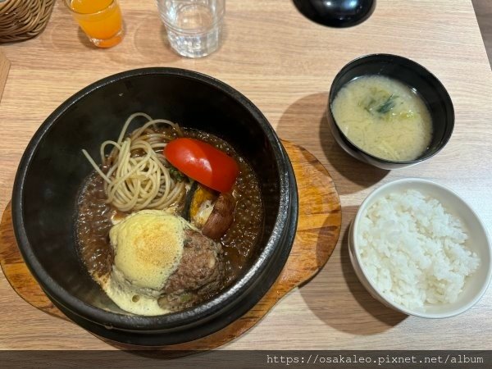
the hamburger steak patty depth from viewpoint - 432 mm
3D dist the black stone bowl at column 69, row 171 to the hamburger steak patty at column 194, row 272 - 140 mm
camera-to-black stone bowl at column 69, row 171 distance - 485 mm
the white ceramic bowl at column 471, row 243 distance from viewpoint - 458 mm
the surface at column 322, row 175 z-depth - 502 mm
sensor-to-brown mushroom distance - 473 mm
